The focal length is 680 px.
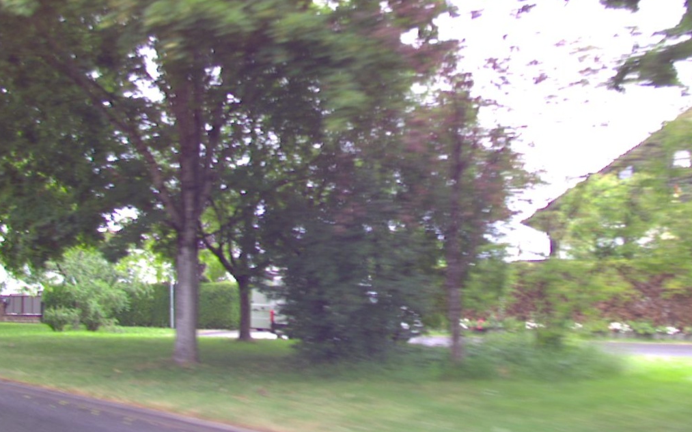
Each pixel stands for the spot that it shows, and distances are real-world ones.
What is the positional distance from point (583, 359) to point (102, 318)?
75.3ft

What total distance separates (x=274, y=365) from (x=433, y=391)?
6.44m

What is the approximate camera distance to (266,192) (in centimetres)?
1403

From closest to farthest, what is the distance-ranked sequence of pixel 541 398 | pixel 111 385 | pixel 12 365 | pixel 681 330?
pixel 541 398 < pixel 111 385 < pixel 12 365 < pixel 681 330

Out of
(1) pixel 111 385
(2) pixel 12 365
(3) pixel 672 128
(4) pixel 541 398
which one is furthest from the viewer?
(2) pixel 12 365

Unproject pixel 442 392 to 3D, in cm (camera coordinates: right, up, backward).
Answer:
(139, -248, -966)

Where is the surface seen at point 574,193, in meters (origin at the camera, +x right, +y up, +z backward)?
(4.49, 0.42, -13.36)

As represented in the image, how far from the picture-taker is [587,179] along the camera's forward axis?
1360 centimetres

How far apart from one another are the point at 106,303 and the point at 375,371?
21.6 metres

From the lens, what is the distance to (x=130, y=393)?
10.3 meters

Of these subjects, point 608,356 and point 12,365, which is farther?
point 12,365

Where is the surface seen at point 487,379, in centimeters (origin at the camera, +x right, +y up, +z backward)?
(208, -234, -985)

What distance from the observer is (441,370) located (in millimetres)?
10810

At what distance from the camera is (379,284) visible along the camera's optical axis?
11272 millimetres

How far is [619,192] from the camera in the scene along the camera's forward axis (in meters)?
12.1

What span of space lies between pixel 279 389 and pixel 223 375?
7.08 ft

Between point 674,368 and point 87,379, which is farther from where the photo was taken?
point 674,368

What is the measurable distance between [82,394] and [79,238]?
15.5 ft

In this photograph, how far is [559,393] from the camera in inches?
371

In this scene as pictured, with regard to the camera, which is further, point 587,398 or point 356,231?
point 356,231

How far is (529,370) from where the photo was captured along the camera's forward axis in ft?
34.4

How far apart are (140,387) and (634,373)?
8.12 meters

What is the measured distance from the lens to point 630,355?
11.2 m
